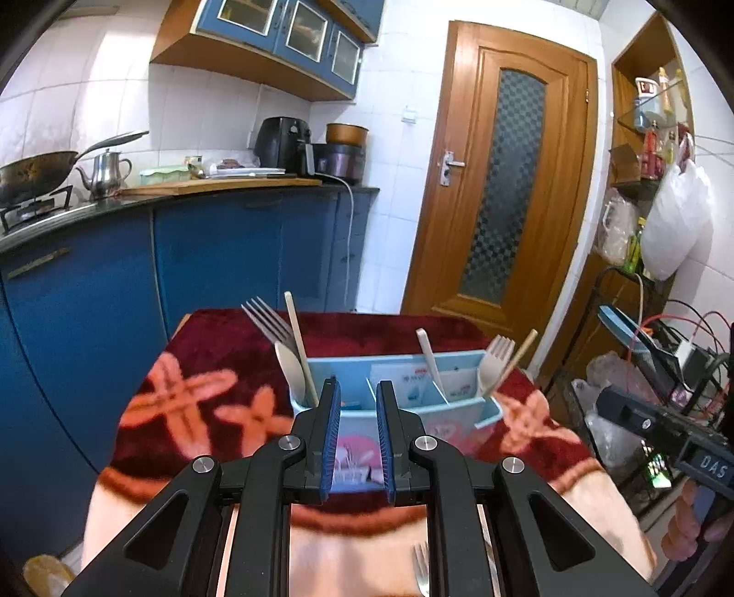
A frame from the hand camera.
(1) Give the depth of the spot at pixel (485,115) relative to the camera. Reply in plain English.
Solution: It's roughly 103.1 centimeters from the lens.
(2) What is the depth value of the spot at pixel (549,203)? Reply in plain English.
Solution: Looks like 111.0 centimeters.
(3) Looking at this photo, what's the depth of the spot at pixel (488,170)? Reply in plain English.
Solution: 115.8 centimeters from the camera.
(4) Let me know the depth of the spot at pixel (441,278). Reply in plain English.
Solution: The camera is 145.8 centimeters from the spot at pixel (441,278).
